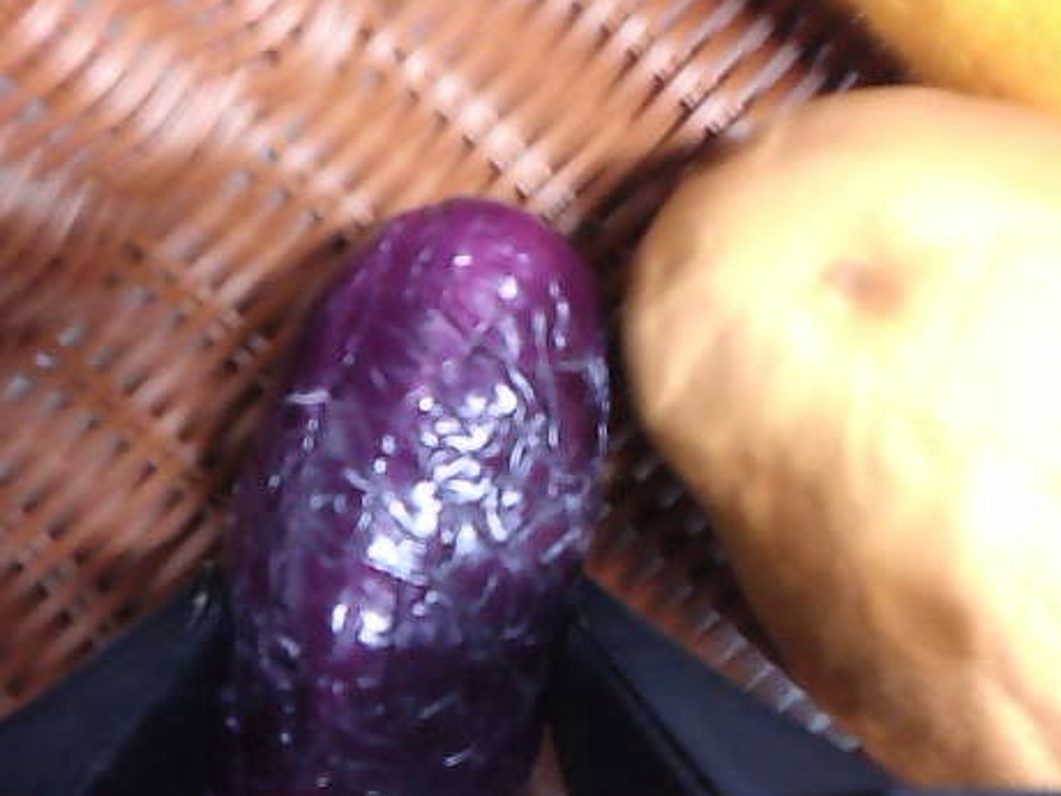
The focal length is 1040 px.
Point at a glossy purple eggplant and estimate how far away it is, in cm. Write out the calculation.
Pixel: (416, 547)
Opposite edges: (226, 548), (562, 607)
Size in the image = √((562 - 226)² + (607 - 548)²) = 341 px
Actual size ≈ 3.4 cm
Depth = focal length · actual size / size in the image = 1040 · 3.4 / 341 = 10.4 cm
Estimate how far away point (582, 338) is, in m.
0.104
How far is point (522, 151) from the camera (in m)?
0.131
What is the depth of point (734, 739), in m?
0.082
